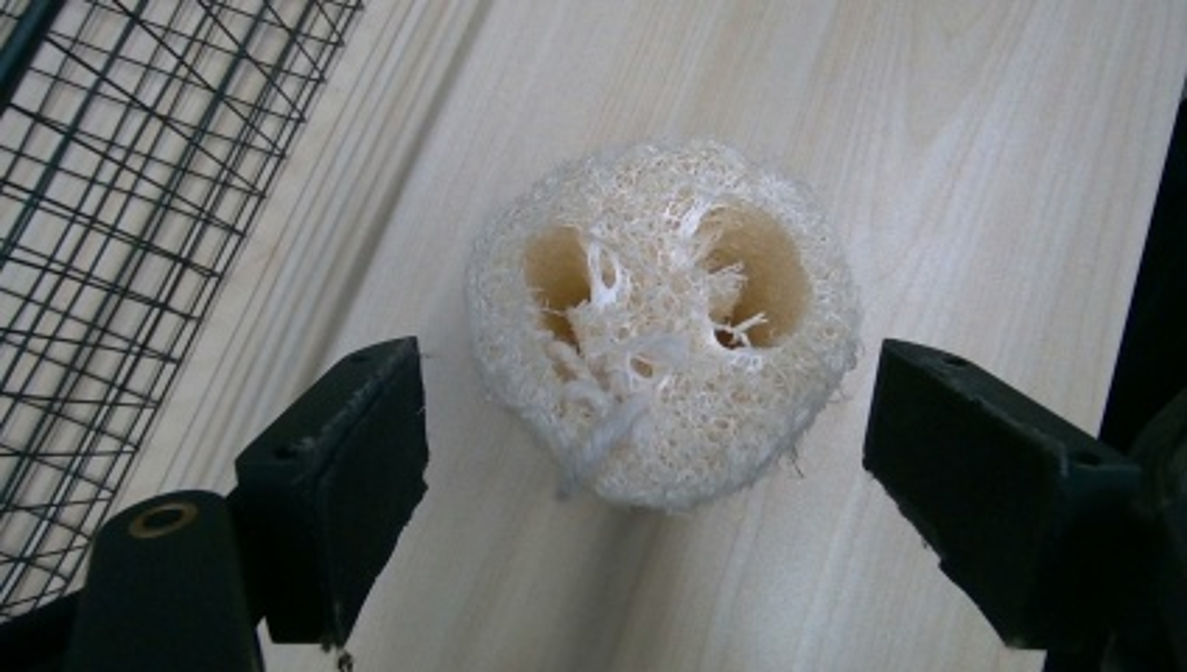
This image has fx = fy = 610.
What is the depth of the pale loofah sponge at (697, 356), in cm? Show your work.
Physical size ≈ 5.8 cm
Edge pixels: (559, 171), (774, 458)
Size in the image = √((774 − 559)² + (458 − 171)²) = 359 px
Depth = focal length × physical size ÷ size in the image = 610 × 5.8 ÷ 359 = 9.9 cm
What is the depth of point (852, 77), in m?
0.18
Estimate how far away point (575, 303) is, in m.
0.10
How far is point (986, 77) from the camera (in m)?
0.18
